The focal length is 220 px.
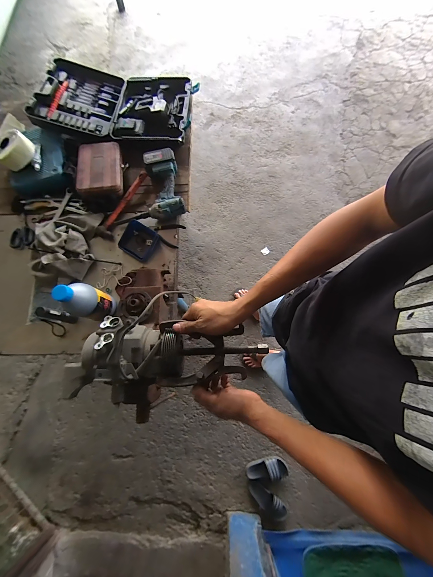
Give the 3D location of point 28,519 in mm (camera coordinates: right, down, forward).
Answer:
(-954, 1170, 1111)

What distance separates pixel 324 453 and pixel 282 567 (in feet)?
4.383

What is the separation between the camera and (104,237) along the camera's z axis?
2.556ft

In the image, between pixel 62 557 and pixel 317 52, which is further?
pixel 317 52

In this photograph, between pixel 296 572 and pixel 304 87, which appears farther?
pixel 304 87

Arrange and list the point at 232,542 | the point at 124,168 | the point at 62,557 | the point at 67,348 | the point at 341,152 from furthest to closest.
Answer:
the point at 341,152 > the point at 62,557 > the point at 232,542 > the point at 124,168 > the point at 67,348

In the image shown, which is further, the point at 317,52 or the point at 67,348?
the point at 317,52

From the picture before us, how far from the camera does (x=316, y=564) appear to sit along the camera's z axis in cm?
109.5

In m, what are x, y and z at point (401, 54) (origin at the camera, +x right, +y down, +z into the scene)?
(1.476, -1.867, 1.753)

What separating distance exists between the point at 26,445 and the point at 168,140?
1.752 meters

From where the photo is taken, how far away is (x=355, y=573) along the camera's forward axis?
1.095m

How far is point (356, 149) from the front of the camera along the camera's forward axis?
1.639 metres

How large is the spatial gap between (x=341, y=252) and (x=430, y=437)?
258 mm

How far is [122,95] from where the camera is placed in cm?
88.6

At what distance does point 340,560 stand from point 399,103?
295.0 cm

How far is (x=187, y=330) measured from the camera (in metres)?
0.414

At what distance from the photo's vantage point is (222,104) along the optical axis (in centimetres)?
177.9

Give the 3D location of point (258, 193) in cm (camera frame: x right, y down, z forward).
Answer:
(30.9, -70.3, 162.0)

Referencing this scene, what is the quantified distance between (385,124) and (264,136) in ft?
2.980

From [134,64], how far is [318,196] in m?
1.892

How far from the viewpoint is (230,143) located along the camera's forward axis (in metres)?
1.704

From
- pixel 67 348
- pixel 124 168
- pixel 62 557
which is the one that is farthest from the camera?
pixel 62 557

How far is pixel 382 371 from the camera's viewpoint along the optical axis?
0.255 meters
